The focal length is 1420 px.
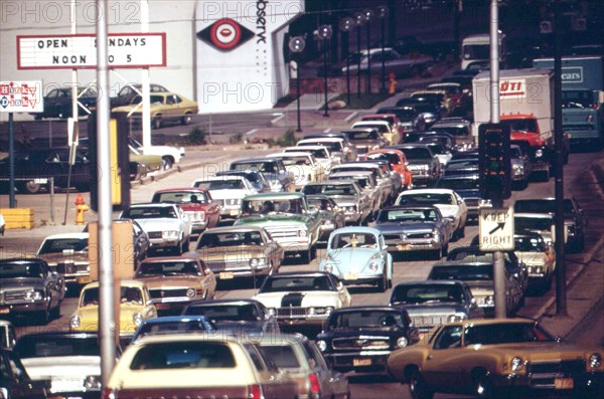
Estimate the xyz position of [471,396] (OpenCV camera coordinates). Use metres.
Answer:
(2.33, 2.71, 19.44)

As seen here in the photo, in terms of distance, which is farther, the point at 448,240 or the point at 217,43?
the point at 217,43

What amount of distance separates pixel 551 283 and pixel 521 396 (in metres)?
14.0

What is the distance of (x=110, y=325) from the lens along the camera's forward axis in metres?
16.3

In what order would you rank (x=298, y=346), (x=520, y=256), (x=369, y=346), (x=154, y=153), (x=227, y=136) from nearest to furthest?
(x=298, y=346) < (x=369, y=346) < (x=520, y=256) < (x=154, y=153) < (x=227, y=136)

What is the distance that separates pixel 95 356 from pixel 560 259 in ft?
40.4

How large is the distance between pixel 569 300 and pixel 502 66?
4092 centimetres

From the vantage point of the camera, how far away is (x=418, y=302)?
2503 cm

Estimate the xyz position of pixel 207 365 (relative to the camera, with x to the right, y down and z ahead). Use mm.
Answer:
(-888, 1567, 13375)

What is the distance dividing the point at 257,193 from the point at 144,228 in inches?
186

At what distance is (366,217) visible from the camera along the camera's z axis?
38.8 metres

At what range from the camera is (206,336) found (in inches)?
549

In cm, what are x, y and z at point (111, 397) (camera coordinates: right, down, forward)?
(-179, 186, 1330)

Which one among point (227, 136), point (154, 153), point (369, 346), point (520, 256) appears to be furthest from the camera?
point (227, 136)

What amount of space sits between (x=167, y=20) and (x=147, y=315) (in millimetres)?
42561

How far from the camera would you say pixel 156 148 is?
51719 millimetres

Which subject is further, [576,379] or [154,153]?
[154,153]

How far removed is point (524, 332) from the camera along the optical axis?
64.1 ft

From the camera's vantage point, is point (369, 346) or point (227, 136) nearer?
point (369, 346)

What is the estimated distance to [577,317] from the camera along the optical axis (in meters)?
28.8

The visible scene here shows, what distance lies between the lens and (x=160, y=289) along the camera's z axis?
28141 mm

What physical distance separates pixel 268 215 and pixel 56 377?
49.5 feet

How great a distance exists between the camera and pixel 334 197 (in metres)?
37.3
